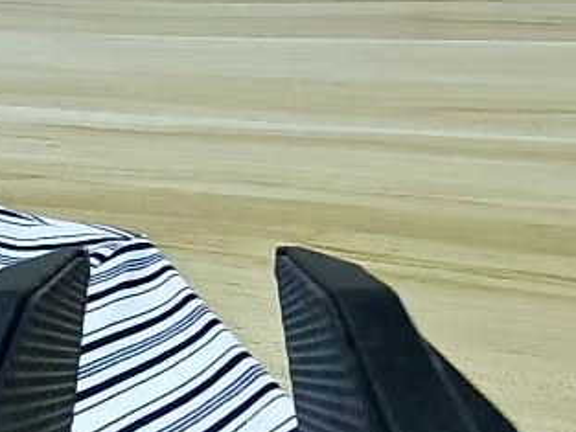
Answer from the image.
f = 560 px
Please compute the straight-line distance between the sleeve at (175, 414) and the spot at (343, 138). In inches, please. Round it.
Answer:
7 in
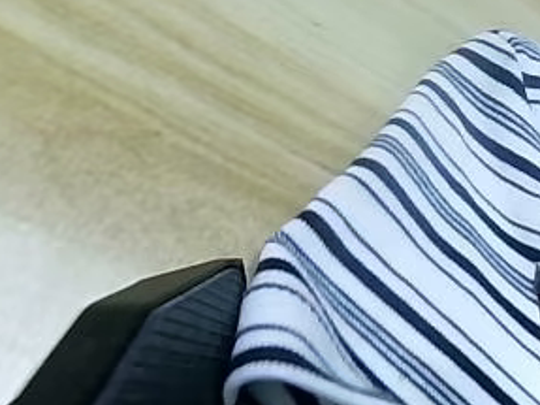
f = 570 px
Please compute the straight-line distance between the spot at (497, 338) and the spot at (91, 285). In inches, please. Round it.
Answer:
3 in
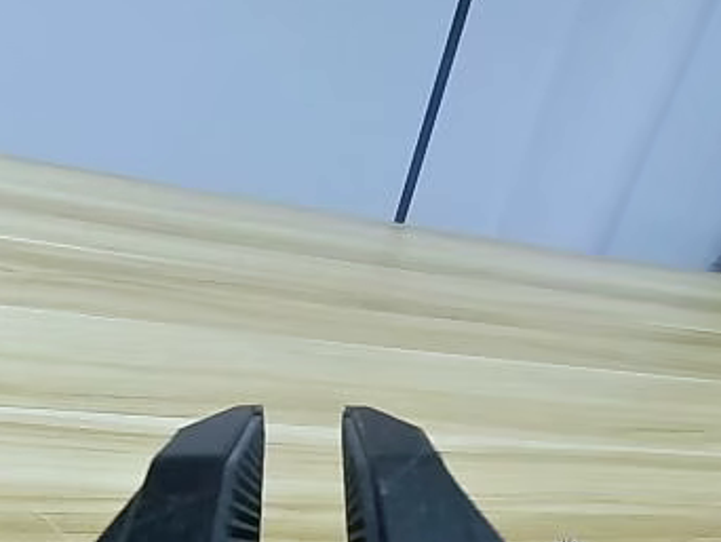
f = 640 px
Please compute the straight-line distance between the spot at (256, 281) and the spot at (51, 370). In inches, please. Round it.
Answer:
10 in
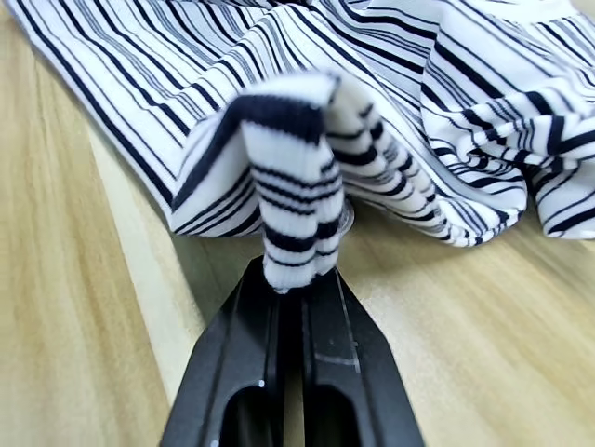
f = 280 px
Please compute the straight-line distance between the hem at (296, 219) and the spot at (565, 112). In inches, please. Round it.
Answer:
4 in
